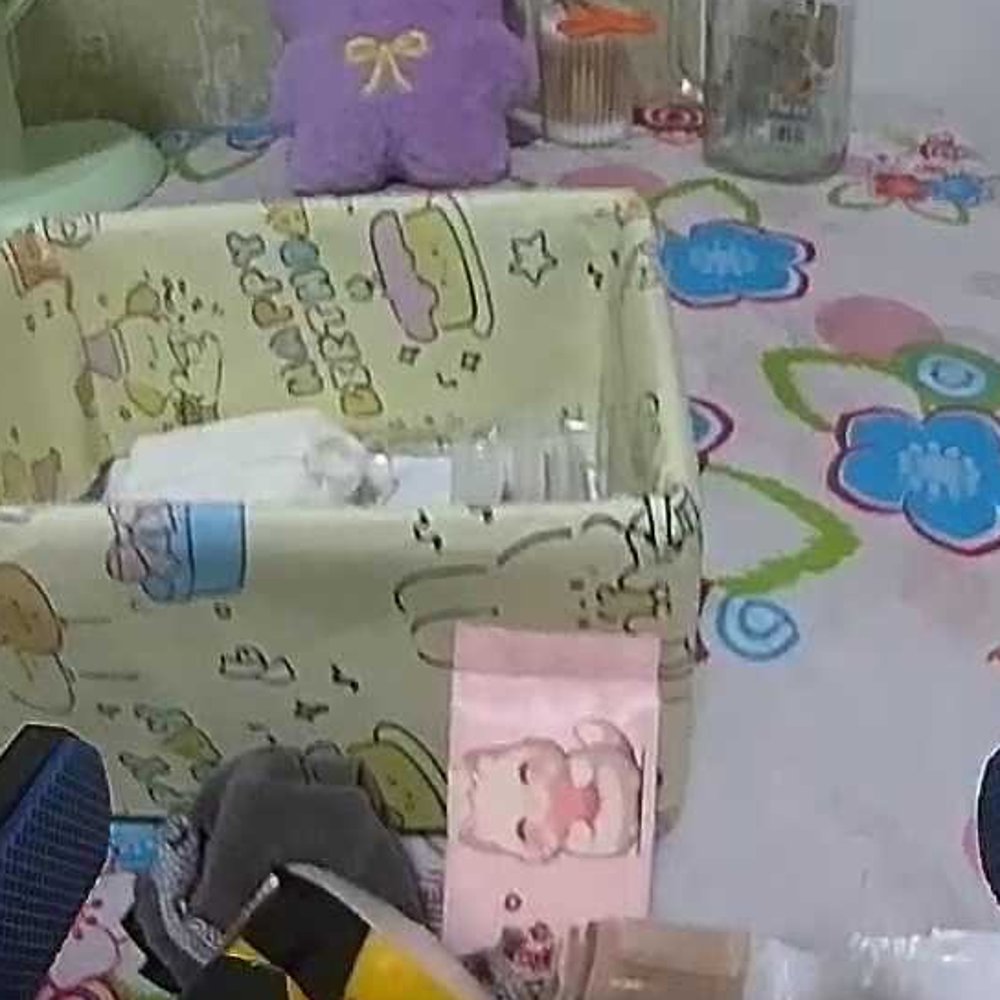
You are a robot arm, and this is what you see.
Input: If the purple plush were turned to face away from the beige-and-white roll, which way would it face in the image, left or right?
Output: Left
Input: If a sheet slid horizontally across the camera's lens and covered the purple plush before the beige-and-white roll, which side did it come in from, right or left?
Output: Left
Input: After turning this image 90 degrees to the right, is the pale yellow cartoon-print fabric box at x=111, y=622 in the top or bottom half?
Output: Top
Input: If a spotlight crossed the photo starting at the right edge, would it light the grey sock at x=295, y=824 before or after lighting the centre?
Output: After
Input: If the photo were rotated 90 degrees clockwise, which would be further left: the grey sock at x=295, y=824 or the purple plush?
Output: The grey sock
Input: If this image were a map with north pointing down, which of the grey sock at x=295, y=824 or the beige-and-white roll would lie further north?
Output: The beige-and-white roll
